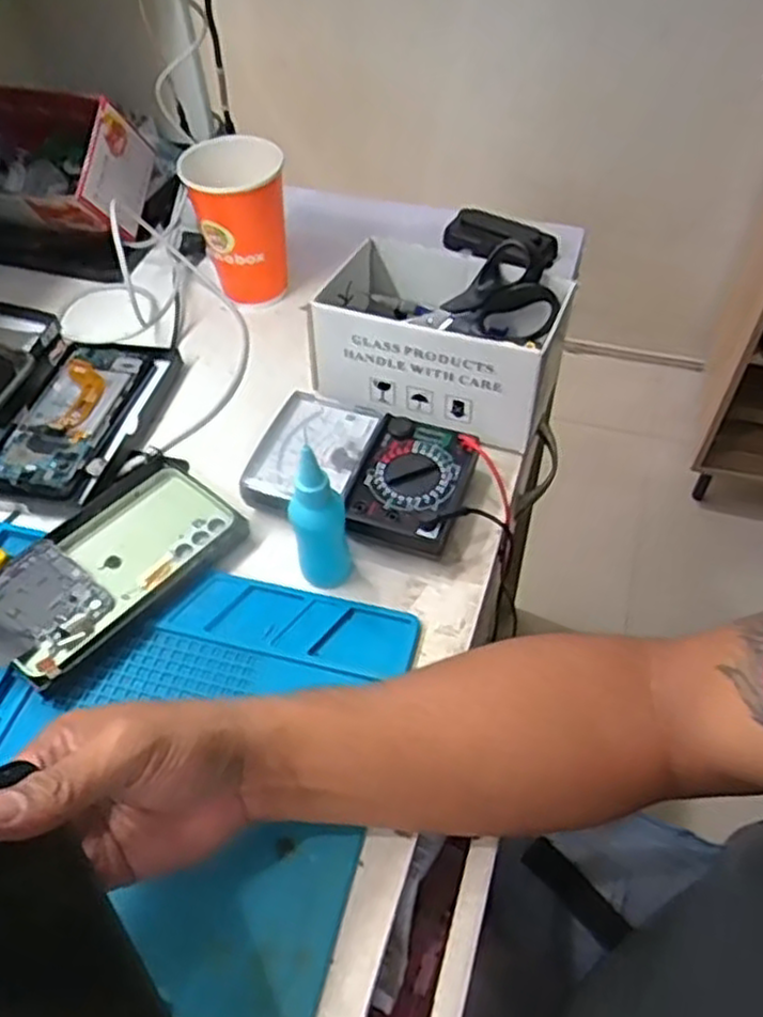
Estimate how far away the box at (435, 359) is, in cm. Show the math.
Endpoints: (306, 310), (558, 373)
True size ≈ 20.3 cm
Size in the image = √((558 - 306)² + (373 - 310)²) = 260 px
Focal length ≈ 770 px
Depth = focal length × true size / size in the image = 770 × 20.3 / 260 = 60.1 cm
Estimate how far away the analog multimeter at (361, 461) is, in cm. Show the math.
Endpoints: (258, 443), (463, 504)
True size ≈ 15.7 cm
Size in the image = √((463 - 258)² + (504 - 443)²) = 214 px
Depth = focal length × true size / size in the image = 770 × 15.7 / 214 = 56.5 cm
